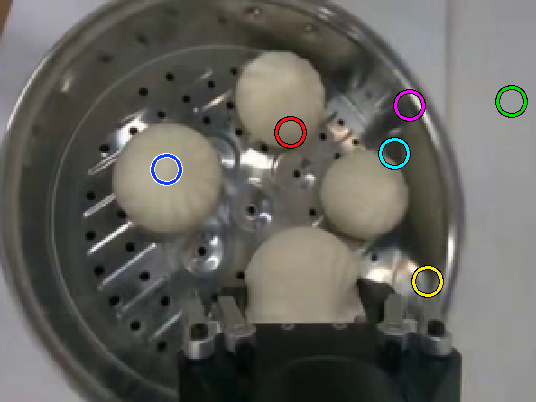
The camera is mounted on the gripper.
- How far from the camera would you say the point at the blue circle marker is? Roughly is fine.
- It's 235 mm away.
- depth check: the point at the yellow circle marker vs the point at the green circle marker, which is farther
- The point at the green circle marker is further.
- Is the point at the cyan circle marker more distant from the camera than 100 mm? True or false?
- True.
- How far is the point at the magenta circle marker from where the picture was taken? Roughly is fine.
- About 292 mm.
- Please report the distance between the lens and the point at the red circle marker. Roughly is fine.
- I'd say 283 mm.
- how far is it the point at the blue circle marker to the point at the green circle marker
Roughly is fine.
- Just about 442 mm.
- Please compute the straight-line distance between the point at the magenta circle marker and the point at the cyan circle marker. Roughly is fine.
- Roughly 43 mm.
